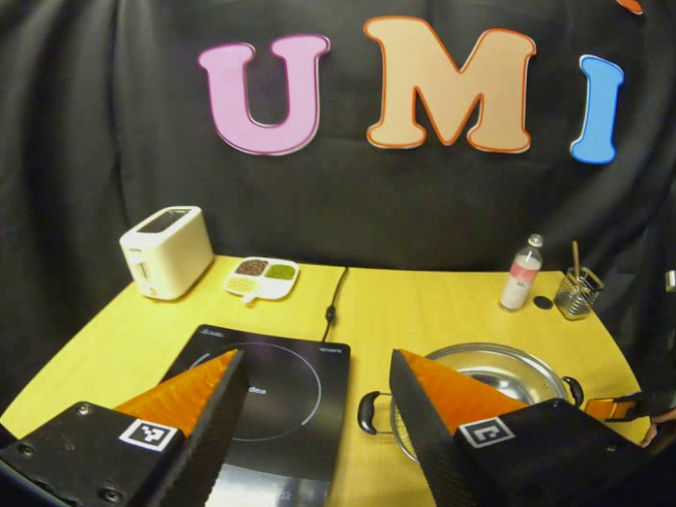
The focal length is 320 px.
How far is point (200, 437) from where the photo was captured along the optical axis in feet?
0.245

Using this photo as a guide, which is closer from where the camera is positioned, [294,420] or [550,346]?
[294,420]

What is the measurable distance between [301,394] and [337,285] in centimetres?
34.0

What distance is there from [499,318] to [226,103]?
76.2 cm

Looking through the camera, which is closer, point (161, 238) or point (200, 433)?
point (200, 433)

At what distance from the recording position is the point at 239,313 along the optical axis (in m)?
0.583

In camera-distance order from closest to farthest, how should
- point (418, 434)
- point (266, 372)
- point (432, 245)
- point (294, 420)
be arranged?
1. point (418, 434)
2. point (294, 420)
3. point (266, 372)
4. point (432, 245)

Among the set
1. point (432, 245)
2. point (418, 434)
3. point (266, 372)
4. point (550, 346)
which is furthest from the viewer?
point (432, 245)

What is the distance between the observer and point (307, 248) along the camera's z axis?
730 mm

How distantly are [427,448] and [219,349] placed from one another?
0.403 meters

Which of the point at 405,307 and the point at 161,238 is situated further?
the point at 405,307

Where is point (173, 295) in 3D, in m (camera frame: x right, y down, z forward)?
(-0.343, 0.109, 0.583)

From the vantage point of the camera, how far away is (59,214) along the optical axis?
0.514 metres

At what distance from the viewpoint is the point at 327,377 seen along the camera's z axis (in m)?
0.396

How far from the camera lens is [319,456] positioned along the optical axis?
284mm

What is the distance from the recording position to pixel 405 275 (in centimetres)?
71.2

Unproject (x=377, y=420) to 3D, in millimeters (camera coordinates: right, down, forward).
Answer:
(60, 271, 380)

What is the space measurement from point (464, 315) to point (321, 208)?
398mm

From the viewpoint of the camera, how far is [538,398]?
335 millimetres

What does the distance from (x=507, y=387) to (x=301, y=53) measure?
2.438 ft

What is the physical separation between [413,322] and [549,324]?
30.3 cm

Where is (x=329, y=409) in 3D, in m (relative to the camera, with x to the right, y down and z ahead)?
(-0.007, 0.226, 0.347)

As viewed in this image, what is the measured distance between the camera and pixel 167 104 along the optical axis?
0.556 meters
